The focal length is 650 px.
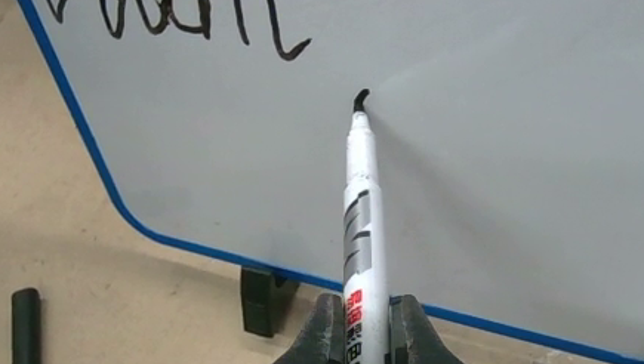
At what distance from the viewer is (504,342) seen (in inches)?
9.53

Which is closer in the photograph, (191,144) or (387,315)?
(387,315)

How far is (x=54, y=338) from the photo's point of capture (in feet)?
0.98

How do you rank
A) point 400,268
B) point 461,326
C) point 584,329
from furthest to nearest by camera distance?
point 461,326
point 400,268
point 584,329

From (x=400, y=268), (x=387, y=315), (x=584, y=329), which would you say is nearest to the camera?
(x=387, y=315)

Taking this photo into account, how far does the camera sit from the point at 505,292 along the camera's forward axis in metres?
0.21

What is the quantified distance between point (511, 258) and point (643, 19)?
87 millimetres

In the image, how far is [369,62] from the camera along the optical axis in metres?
0.18

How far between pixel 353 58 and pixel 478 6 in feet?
0.13

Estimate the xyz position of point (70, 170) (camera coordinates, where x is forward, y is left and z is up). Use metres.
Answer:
(0.347, 0.130, 0.005)

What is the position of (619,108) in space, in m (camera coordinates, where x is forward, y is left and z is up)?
(0.153, -0.073, 0.018)

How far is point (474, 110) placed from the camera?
17.2 cm

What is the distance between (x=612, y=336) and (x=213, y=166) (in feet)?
0.49

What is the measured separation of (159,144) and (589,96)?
0.498ft

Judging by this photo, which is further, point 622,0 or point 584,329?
point 584,329

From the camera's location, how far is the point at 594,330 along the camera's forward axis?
20.4cm

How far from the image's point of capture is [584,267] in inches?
7.46

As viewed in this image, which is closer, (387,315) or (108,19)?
(387,315)

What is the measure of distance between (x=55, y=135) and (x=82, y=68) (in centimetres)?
14.5

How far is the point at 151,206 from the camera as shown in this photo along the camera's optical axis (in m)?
0.27

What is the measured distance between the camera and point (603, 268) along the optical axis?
0.19 m

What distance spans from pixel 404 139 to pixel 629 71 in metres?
0.07

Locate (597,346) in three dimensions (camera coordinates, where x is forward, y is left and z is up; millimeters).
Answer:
(209, -95, -56)
